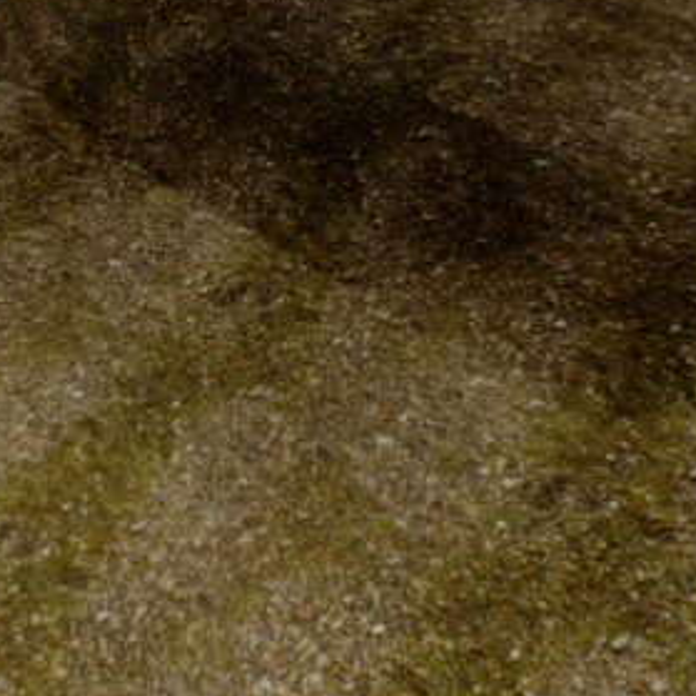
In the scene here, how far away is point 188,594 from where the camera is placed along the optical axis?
5.91m

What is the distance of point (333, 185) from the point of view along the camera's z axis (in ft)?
26.3

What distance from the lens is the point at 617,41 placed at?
8.64m

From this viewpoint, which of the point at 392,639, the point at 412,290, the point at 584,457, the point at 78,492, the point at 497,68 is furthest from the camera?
the point at 497,68

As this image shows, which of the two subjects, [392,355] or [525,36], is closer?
[392,355]

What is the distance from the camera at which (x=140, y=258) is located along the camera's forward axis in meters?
7.74

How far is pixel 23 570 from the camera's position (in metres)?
5.85

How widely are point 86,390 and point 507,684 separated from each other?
396cm

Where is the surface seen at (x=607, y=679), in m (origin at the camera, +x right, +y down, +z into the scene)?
(1.63, 2.14, 5.92)

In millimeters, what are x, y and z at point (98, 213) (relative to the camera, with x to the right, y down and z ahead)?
(-2650, -1425, 8041)

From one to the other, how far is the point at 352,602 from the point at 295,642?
1.67 ft

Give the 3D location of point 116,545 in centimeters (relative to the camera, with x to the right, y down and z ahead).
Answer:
(-180, 149, 607)

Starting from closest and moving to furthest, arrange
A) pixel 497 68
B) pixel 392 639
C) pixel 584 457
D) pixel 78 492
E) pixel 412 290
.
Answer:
1. pixel 392 639
2. pixel 78 492
3. pixel 584 457
4. pixel 412 290
5. pixel 497 68

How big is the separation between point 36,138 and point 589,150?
583cm

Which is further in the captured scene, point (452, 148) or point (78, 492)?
point (452, 148)

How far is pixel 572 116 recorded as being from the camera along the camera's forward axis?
8.19 metres

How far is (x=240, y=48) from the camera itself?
868cm

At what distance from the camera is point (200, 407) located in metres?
6.87

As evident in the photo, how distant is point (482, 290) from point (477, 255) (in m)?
0.36

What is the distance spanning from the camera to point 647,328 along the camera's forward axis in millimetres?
7315

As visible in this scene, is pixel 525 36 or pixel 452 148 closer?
pixel 452 148

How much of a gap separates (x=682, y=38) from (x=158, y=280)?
5974 mm

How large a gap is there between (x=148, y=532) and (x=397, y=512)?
1.92 metres
